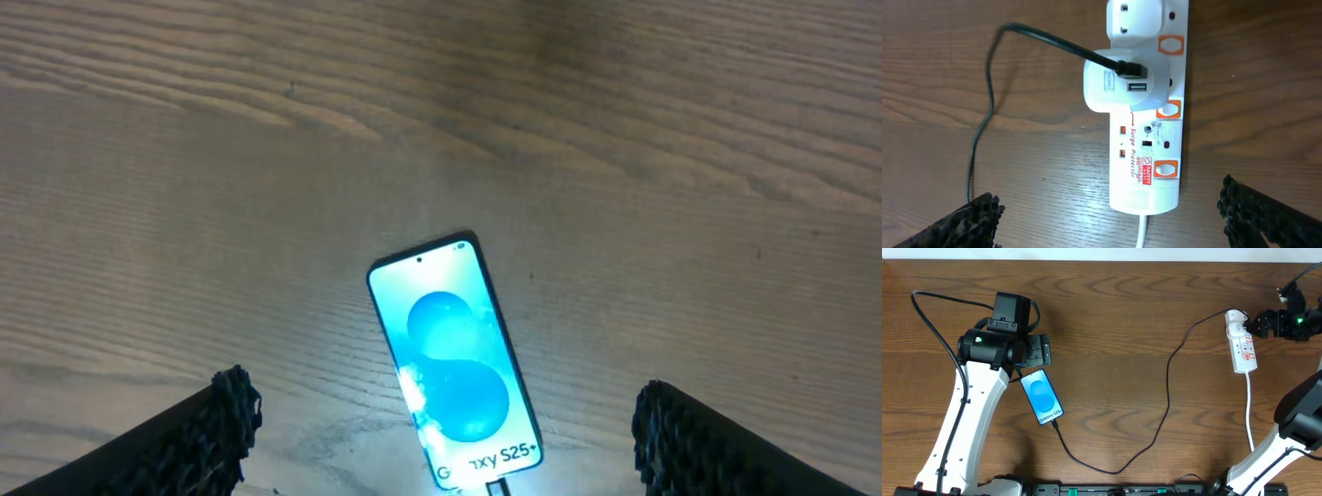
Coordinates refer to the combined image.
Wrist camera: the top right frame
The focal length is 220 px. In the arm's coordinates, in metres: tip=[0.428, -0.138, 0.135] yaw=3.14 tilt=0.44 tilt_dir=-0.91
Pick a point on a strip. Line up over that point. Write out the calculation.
Strip: at (1147, 186)
Where the gripper would land: (1136, 150)
Offset right in the image ≈ 0.010 m
Offset up in the image ≈ -0.033 m
Image right, in the arm's axes = (cos(yaw), sin(yaw)) = (cos(3.14), sin(3.14)) = (-1.000, 0.002)
Image up, in the arm's axes = (-sin(yaw), cos(yaw)) = (-0.002, -1.000)
Move = offset right · image right + offset up · image up = 0.010 · (-1.000, 0.002) + (-0.033) · (-0.002, -1.000) = (-0.010, 0.033) m
New position = tip + move = (0.428, -0.138) + (-0.010, 0.033) = (0.418, -0.105) m
Distance to move = √((-0.010)² + 0.033²) = 0.034 m
Lined up to begin with (within 0.02 m)? 0.034 ≥ 0.02, so no
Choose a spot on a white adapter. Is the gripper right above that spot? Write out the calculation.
White adapter: at (1123, 87)
Where the gripper would land: (1136, 150)
Offset right in the image ≈ -0.006 m
Offset up in the image ≈ 0.056 m
Image right, in the arm's axes = (cos(yaw), sin(yaw)) = (cos(3.14), sin(3.14)) = (-1.000, 0.002)
Image up, in the arm's axes = (-sin(yaw), cos(yaw)) = (-0.002, -1.000)
Move = offset right · image right + offset up · image up = -0.006 · (-1.000, 0.002) + 0.056 · (-0.002, -1.000) = (0.006, -0.056) m
New position = tip + move = (0.428, -0.138) + (0.006, -0.056) = (0.434, -0.194) m
Distance to move = √(0.006² + (-0.056)²) = 0.056 m
Lined up (within 0.02 m)? 0.056 ≥ 0.02, so no
